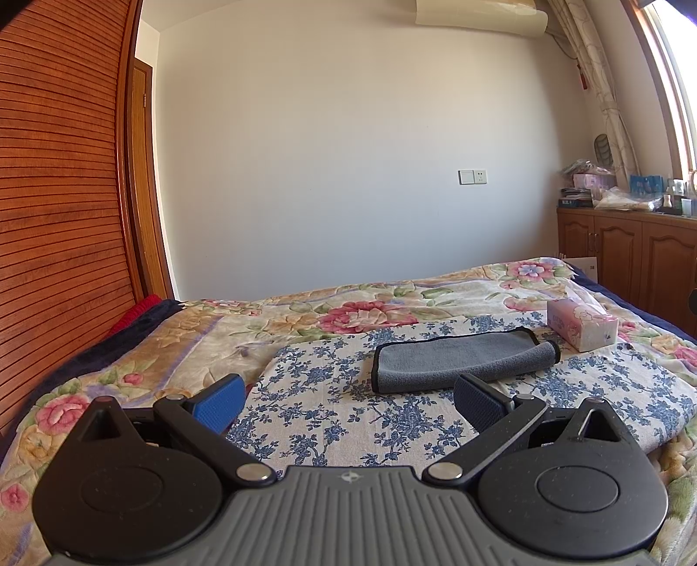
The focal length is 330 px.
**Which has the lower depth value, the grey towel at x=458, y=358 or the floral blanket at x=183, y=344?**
grey towel

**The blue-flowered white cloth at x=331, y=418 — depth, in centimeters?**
41.2

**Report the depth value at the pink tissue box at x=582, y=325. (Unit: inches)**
17.7

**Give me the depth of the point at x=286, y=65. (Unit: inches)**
60.6

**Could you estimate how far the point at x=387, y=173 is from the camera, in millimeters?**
1729

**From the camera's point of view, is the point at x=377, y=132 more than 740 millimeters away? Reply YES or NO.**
YES.

